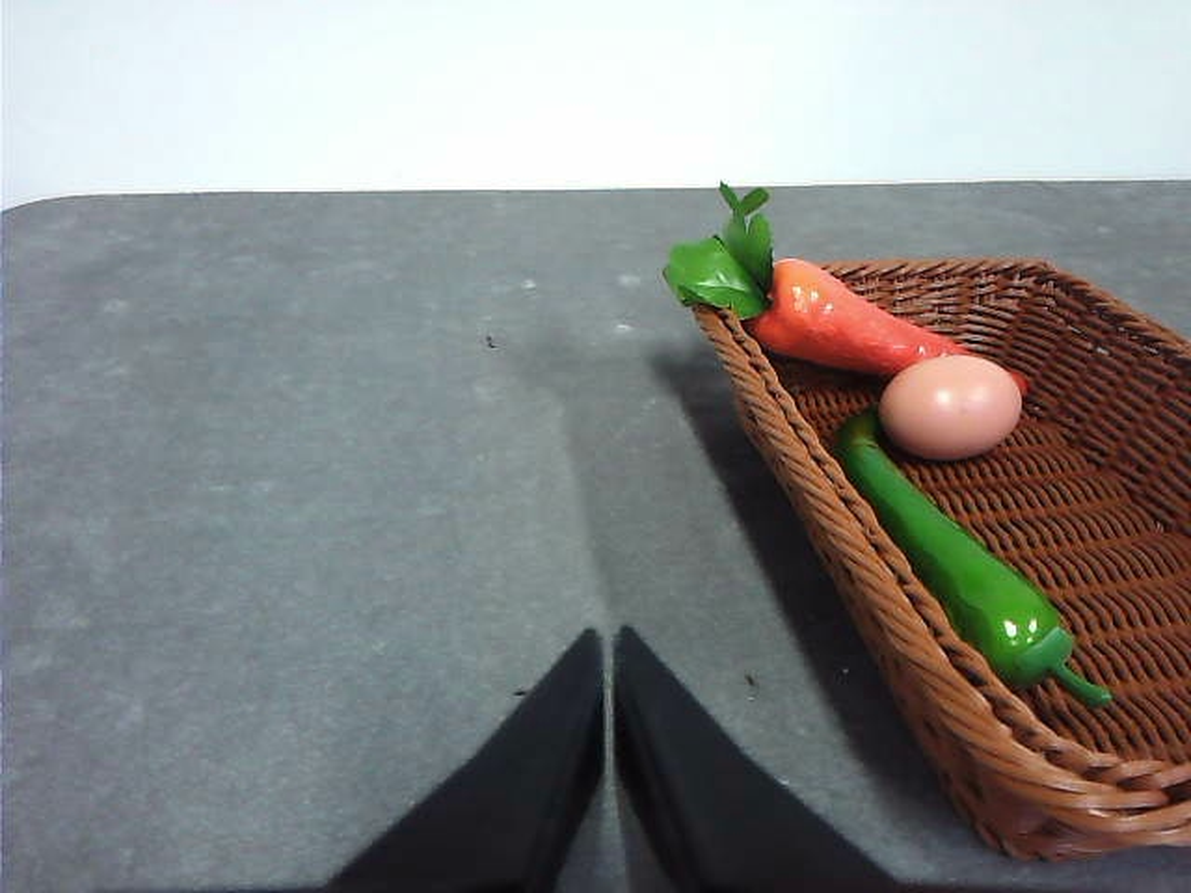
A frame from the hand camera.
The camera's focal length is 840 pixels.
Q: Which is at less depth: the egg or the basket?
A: the basket
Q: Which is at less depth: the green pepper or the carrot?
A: the green pepper
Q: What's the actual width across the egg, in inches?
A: 2.2 inches
